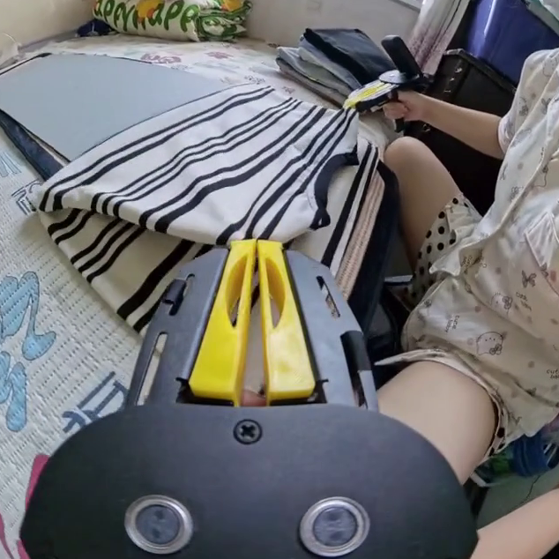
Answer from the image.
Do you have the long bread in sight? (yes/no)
No.
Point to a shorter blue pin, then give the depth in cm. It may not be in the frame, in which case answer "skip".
skip
Find the depth of the surface at [140, 67]. Report lengths in cm.
54.4 cm.
Could you work out the distance between the surface at [55, 280] and the surface at [63, 221]? Report lengths in cm.
9.2 cm.
